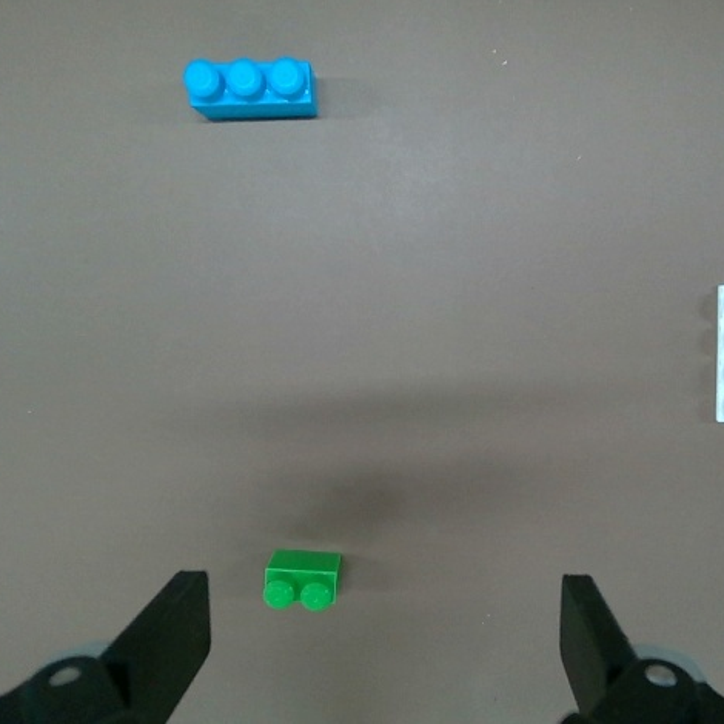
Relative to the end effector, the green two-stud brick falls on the left.
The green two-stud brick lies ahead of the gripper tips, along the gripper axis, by 34.4 cm.
